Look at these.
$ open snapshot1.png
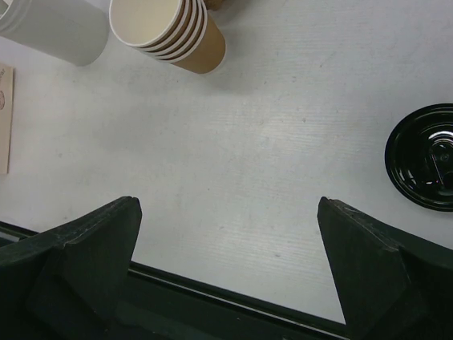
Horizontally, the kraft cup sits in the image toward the left.
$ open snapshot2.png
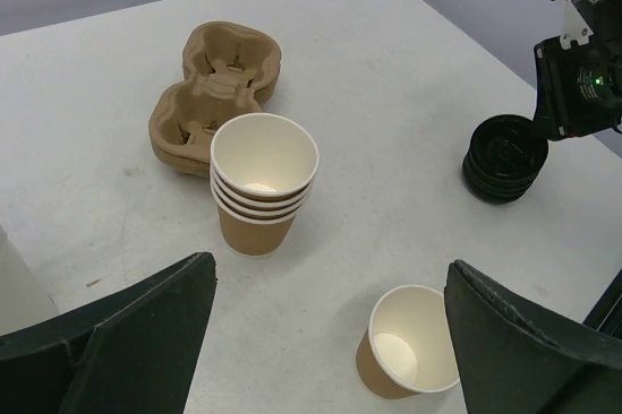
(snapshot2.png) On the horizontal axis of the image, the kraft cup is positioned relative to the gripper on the right.
